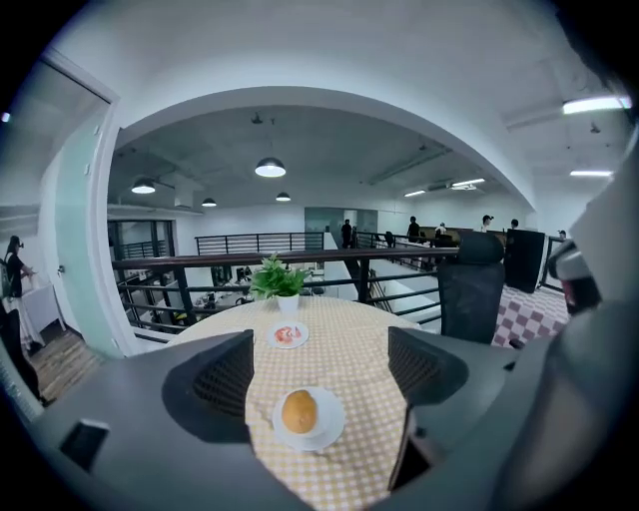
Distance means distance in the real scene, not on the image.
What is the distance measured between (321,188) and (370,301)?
18.162 feet

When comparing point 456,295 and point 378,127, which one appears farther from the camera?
point 378,127

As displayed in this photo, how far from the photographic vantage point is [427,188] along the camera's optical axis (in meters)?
4.893

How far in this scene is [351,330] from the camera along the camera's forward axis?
1.798 feet

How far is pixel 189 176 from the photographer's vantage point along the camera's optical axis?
13.106 feet

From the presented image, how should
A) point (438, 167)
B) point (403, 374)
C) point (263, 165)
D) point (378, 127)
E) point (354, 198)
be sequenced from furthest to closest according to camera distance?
point (354, 198), point (438, 167), point (378, 127), point (263, 165), point (403, 374)

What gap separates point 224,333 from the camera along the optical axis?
1.618 feet

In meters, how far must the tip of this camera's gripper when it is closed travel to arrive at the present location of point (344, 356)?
0.413

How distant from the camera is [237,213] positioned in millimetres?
5568

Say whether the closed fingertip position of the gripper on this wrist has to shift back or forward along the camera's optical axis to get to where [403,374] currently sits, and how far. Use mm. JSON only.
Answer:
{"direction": "back", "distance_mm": 47}

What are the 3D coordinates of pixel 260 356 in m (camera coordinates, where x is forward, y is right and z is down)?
(0.410, -0.194, 0.319)

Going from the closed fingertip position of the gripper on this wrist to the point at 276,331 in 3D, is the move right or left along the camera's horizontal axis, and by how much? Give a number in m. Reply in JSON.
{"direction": "left", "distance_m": 0.180}

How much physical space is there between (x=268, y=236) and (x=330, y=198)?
3.066 m

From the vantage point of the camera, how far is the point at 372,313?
0.656m

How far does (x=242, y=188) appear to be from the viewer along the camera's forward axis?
17.303 feet

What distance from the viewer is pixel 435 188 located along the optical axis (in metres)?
4.565

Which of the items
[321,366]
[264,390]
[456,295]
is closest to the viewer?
[264,390]

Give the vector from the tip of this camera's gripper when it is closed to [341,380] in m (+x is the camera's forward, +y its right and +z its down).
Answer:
(0.225, 0.049, 0.280)

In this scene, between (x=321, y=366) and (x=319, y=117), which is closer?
(x=321, y=366)

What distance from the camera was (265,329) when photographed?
0.546m

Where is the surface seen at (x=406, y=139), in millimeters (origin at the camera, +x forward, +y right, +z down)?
(2676, 1987, -2728)

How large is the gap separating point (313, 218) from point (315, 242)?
40.95 inches

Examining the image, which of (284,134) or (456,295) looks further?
(284,134)

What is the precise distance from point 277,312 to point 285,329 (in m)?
0.145

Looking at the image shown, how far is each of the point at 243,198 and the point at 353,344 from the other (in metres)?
6.469

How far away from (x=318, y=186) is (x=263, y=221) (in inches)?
103.90

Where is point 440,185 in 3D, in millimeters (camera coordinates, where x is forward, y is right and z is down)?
(4340, 4378, -2629)
